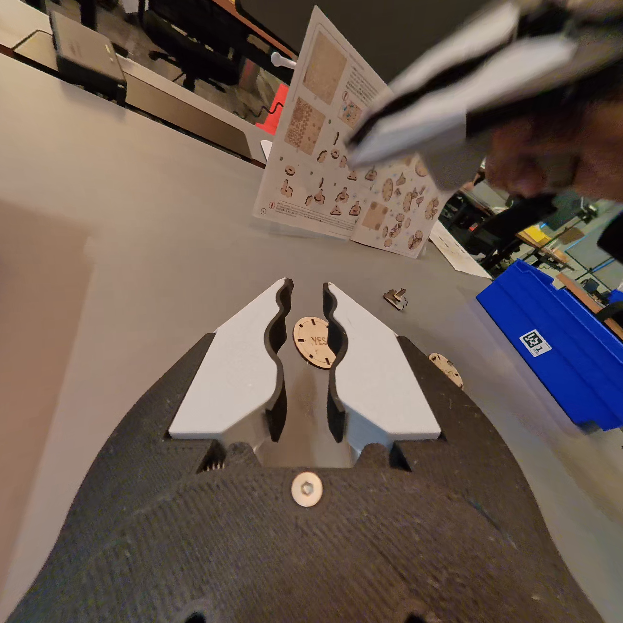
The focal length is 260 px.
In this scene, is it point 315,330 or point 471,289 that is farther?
point 471,289

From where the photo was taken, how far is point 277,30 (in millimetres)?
245

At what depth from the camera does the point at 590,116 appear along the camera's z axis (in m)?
0.130

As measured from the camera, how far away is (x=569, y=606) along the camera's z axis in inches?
1.58

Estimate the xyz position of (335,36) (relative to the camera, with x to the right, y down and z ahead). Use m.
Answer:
(0.021, -0.237, 0.225)

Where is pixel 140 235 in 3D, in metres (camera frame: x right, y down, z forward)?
(-0.135, -0.060, 0.205)

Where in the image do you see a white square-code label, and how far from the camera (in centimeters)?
(534,342), 46.6 centimeters

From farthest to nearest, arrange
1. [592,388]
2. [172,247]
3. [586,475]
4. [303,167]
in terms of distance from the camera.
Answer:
1. [592,388]
2. [586,475]
3. [303,167]
4. [172,247]

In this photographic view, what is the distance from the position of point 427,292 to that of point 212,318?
0.366m

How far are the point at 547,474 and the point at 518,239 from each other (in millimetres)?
4260

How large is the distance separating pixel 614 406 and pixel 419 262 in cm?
35.3

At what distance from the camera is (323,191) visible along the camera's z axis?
0.316 meters

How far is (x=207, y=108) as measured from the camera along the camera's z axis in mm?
437

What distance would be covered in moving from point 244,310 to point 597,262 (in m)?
7.230

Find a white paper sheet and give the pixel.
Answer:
[455,251]

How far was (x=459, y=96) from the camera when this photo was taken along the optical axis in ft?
0.411

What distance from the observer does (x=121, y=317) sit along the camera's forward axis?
160mm

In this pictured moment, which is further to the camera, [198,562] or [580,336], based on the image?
[580,336]

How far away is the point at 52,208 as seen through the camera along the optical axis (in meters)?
0.181
